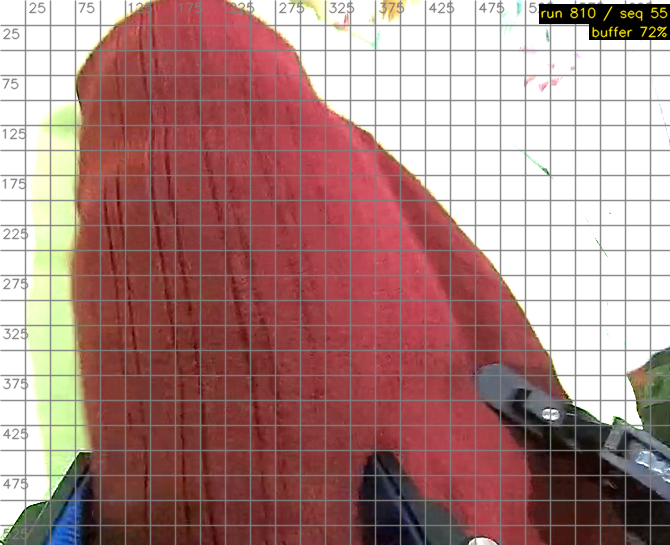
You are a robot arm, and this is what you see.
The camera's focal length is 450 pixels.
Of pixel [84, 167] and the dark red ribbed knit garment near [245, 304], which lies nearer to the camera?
the dark red ribbed knit garment near [245, 304]
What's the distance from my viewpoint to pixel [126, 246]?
about 104mm
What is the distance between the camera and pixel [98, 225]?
about 109mm
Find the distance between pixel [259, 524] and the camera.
about 82mm
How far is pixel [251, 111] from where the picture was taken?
about 123mm
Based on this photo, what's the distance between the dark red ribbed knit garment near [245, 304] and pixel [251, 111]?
about 58mm
